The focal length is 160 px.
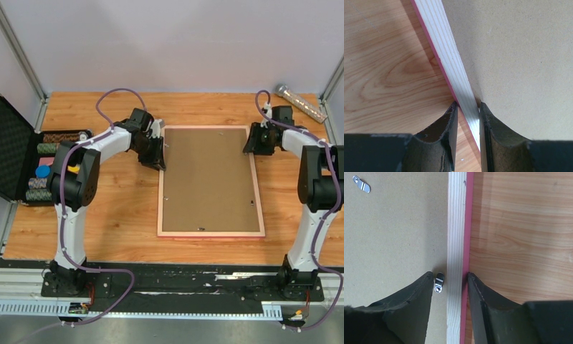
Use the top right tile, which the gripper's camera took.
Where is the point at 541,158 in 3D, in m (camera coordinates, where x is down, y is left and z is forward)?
(0.015, -0.018, 0.031)

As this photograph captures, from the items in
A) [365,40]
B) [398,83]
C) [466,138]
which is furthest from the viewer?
[466,138]

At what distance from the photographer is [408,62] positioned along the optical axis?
0.388ft

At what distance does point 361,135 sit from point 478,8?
0.106 m

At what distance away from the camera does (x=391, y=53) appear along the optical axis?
0.111 metres

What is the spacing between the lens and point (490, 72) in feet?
0.460

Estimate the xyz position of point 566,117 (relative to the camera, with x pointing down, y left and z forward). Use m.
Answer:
(0.052, -0.177, 0.240)

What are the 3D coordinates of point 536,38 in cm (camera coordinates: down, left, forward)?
(-4.5, -7.4, 14.1)

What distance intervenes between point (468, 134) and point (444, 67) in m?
0.097

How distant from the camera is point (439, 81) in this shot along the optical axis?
0.443 feet

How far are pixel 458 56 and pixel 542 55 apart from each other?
0.311 feet

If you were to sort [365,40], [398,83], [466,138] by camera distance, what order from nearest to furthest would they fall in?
[365,40] < [398,83] < [466,138]

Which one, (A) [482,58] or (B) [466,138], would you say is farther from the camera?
(B) [466,138]

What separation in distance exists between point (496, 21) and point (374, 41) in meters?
0.089

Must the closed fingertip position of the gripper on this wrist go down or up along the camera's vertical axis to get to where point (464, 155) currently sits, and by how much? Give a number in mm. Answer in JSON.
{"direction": "down", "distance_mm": 69}

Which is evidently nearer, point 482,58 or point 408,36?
point 408,36

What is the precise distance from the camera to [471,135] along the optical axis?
16.8 cm

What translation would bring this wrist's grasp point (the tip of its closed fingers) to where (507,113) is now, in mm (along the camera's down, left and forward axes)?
(13, -47, 28)

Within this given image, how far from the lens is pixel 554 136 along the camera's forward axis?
0.849 feet

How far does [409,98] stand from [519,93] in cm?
11.6

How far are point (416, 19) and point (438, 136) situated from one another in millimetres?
79

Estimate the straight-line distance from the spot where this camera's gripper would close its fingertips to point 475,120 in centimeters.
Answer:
2.0

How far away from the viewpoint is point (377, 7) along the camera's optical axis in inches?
3.80

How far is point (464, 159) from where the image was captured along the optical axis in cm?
19.9

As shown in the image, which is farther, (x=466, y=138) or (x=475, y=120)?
(x=466, y=138)

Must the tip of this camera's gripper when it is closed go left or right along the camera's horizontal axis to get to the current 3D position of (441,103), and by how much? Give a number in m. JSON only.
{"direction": "left", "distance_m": 0.026}

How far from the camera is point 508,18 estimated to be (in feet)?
0.398
